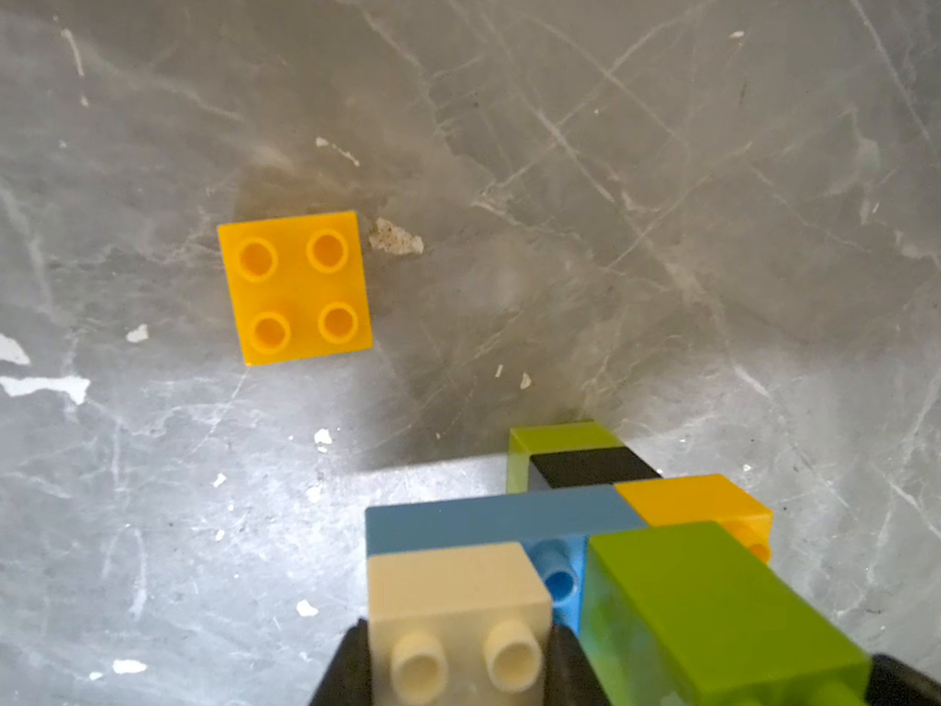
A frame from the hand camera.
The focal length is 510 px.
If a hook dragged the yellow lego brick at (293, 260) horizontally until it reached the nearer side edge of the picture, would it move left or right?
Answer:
Left.
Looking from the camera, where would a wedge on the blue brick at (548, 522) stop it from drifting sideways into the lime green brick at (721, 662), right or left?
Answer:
Right.
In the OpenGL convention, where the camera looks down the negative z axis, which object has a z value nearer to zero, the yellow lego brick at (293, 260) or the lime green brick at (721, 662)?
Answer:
The lime green brick.
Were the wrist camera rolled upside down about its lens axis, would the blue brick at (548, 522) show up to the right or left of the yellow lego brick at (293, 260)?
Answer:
Left.
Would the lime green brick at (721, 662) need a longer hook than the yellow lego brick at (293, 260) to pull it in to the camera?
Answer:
No.
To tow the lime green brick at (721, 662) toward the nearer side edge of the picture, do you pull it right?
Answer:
Yes.
